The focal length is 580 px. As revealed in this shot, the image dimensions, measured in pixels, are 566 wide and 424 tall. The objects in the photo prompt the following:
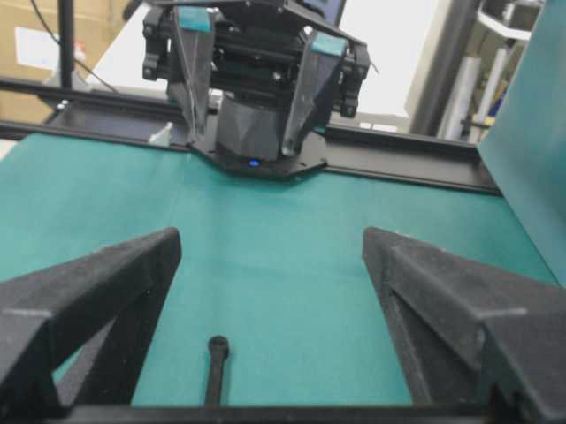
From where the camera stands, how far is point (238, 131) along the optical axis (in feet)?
2.681

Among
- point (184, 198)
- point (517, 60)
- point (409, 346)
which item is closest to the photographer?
point (409, 346)

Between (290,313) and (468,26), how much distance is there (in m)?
2.383

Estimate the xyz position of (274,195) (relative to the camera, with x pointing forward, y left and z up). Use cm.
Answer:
(77.4, 0.5, 3.5)

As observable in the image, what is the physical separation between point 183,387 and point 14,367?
403 mm

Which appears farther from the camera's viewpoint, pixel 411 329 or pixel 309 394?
pixel 309 394

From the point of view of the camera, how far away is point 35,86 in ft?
3.256

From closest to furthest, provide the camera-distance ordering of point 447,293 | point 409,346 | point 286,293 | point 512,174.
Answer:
point 447,293 → point 409,346 → point 286,293 → point 512,174

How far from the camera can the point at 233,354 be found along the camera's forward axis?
503 mm

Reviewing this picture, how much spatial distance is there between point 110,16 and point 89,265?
2.530m

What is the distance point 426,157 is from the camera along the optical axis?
97.0cm

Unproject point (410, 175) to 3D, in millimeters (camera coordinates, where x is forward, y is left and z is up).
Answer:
(896, -206, 72)

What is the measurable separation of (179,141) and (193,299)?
382mm

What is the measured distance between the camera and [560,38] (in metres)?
0.786

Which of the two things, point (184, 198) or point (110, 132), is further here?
point (110, 132)

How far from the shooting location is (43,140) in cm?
81.8

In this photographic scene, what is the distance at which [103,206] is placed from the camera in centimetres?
68.7

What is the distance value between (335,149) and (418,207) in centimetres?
19.7

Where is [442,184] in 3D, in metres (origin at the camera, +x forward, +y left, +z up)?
(0.872, -0.249, 0.057)

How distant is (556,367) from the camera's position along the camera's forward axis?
0.258ft

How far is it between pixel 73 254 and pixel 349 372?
30.5cm

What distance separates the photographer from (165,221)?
0.679 meters

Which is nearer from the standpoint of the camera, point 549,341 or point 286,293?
point 549,341
